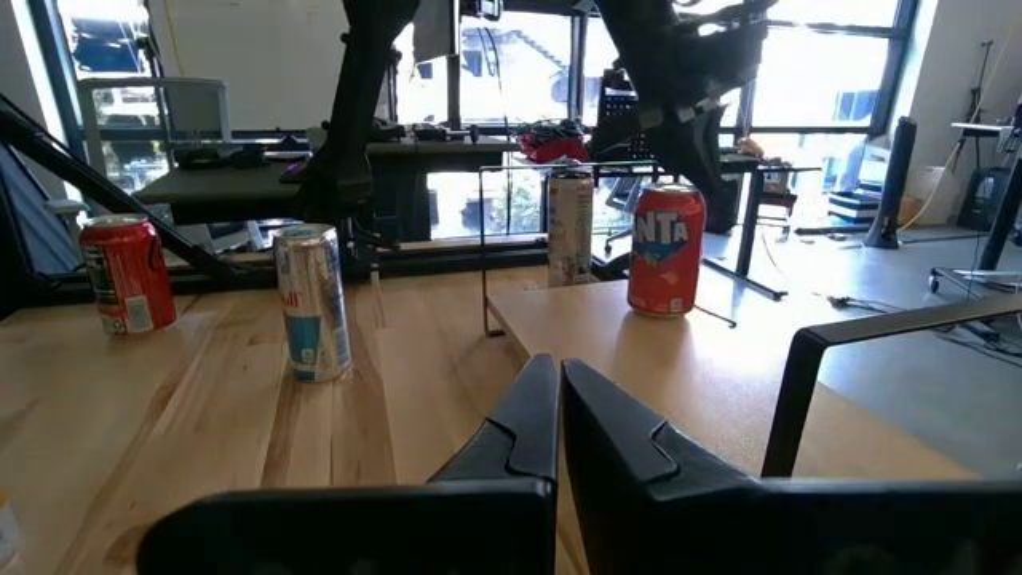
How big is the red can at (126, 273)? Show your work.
Actual span ≈ 11.9 cm
Edges: (113, 216), (141, 331)
Span in pixels = √((141 - 113)² + (331 - 216)²) = 118 px
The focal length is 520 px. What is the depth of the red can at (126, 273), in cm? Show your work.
Depth = focal length · actual span / span in pixels = 520 · 11.9 / 118 = 52.4 cm
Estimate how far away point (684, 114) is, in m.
0.42
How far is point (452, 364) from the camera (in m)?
0.51
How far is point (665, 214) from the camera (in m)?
0.46
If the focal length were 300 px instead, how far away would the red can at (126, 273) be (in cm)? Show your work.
Depth = focal length · actual span / span in pixels = 300 · 11.9 / 118 = 30.3 cm
